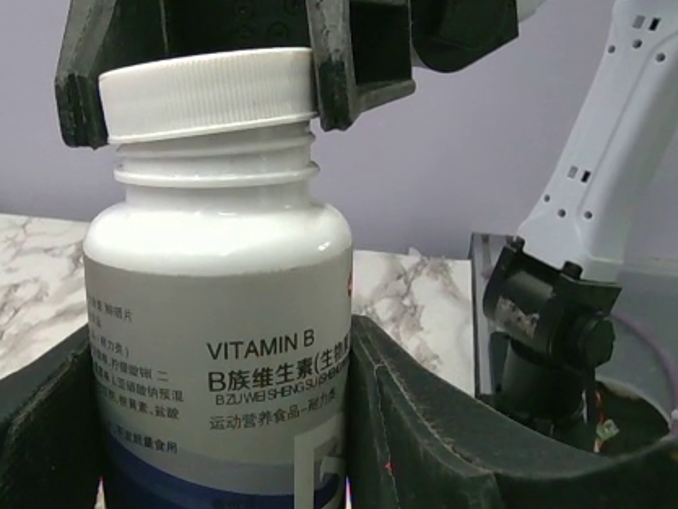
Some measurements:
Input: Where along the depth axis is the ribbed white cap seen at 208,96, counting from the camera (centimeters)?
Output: 9.9 cm
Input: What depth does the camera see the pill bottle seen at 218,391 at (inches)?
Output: 4.1 in
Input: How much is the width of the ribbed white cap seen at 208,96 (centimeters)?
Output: 1.2 cm
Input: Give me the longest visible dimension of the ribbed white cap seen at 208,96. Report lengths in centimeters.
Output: 3.5 cm
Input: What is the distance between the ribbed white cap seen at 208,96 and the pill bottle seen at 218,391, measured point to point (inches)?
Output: 1.8 in
